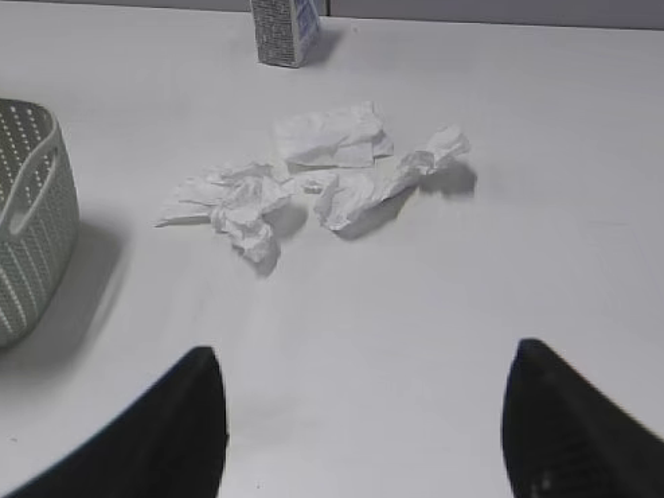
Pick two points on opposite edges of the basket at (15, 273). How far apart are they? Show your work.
Actual span ≈ 15.9 cm
Edge pixels: (10, 100), (10, 342)
Span in the image = 342 - 100 = 242 px
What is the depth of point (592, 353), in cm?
39.1
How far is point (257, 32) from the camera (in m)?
0.582
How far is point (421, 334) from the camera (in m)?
0.404
